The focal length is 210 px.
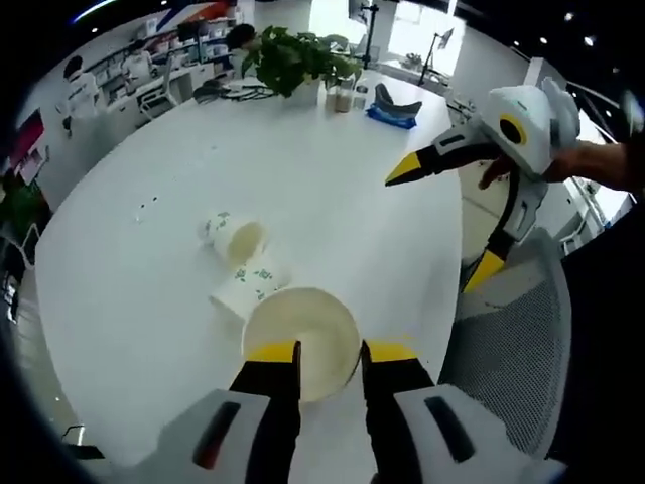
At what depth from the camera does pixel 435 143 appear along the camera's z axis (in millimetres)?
182

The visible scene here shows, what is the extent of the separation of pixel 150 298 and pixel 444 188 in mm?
634

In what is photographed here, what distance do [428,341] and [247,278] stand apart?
25.0 cm

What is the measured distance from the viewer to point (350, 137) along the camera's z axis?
0.526 metres

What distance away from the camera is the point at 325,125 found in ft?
1.820

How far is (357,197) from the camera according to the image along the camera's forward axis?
0.390 meters

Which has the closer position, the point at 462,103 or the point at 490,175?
the point at 490,175

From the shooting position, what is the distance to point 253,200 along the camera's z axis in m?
0.357

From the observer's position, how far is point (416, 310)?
0.276 metres

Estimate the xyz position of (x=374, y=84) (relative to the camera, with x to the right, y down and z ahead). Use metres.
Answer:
(0.280, -0.946, 1.012)

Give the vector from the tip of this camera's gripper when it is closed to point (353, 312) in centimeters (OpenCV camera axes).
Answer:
(3.5, 4.3, 14.3)

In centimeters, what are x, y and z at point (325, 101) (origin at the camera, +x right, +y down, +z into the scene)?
(-1.2, -53.5, 69.2)

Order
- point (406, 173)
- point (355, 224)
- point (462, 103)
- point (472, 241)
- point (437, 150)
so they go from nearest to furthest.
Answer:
point (437, 150) → point (406, 173) → point (355, 224) → point (472, 241) → point (462, 103)

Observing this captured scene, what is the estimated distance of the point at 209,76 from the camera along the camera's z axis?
1948 millimetres

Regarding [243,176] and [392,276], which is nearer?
[392,276]

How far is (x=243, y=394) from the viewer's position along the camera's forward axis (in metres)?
0.054

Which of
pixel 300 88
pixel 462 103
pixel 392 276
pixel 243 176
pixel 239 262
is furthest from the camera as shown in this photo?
pixel 462 103

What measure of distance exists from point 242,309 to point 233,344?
75mm

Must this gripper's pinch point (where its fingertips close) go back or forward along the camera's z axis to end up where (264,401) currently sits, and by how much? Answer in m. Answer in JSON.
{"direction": "back", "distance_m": 0.072}

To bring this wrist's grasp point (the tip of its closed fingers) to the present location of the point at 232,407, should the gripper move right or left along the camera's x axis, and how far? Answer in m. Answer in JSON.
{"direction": "left", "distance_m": 0.027}

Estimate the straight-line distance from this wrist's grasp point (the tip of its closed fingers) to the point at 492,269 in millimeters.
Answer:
151

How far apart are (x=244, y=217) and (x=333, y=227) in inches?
5.64

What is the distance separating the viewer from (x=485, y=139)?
0.147 metres

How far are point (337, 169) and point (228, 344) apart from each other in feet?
1.235

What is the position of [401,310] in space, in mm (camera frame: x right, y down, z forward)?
(103, 97, 274)

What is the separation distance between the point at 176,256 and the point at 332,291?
24.9cm

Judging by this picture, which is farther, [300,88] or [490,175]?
[300,88]
